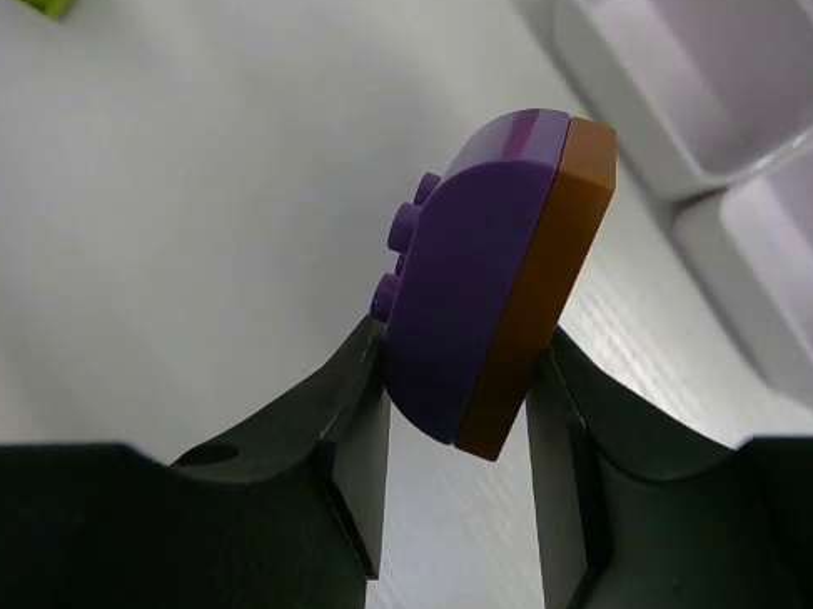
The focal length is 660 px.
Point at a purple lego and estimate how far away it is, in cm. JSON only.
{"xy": [464, 232], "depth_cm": 10.9}
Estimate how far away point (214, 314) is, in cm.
28.7
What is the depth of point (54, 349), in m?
0.290
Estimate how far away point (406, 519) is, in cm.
27.6
